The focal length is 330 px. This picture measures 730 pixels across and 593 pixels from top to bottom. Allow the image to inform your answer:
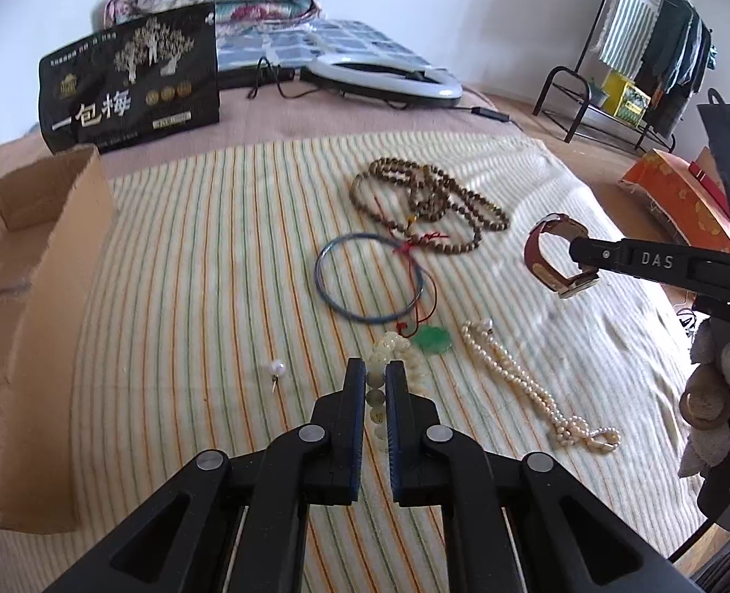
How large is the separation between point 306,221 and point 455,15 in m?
1.760

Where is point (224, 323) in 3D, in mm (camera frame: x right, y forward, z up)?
(-80, 174, -16)

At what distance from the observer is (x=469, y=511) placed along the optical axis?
0.161 feet

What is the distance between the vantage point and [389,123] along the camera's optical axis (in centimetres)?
35.7

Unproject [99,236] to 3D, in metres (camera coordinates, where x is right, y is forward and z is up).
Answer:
(-0.195, 0.178, 0.042)

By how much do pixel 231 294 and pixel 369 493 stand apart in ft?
0.445

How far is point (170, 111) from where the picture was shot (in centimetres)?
27.4

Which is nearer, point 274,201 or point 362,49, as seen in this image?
point 274,201

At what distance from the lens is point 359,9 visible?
3.608ft

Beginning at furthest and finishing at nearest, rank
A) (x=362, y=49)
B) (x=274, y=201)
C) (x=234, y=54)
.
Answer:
(x=362, y=49) → (x=234, y=54) → (x=274, y=201)

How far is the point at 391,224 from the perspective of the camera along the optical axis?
0.234 m

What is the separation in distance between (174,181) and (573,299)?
0.354 metres

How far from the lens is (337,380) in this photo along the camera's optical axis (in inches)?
6.62

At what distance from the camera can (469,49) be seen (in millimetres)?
1365

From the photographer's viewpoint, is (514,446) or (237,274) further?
(237,274)

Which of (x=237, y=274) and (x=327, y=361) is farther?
(x=237, y=274)

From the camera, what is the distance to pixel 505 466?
6.5cm

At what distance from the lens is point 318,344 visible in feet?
0.582

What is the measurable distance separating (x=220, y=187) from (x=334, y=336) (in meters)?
0.163

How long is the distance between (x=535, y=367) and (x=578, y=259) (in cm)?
8.2

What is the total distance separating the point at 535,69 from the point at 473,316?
2169 millimetres

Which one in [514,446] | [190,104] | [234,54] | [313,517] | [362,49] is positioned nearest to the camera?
[313,517]

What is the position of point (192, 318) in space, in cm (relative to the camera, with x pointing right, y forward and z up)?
(-10.1, 17.3, -1.3)
